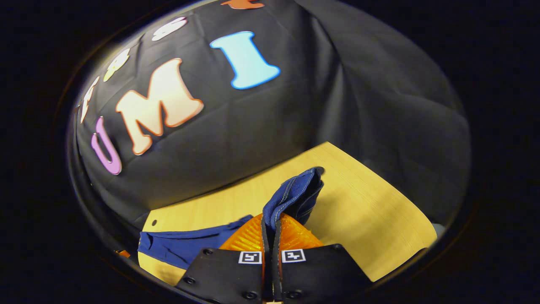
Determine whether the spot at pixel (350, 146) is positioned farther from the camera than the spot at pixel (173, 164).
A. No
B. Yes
B
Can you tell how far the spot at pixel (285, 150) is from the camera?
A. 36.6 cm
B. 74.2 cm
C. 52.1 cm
C
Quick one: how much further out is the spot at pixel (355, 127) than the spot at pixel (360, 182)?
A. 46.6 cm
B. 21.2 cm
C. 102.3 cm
B
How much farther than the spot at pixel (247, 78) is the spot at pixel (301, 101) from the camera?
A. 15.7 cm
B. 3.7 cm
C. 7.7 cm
C
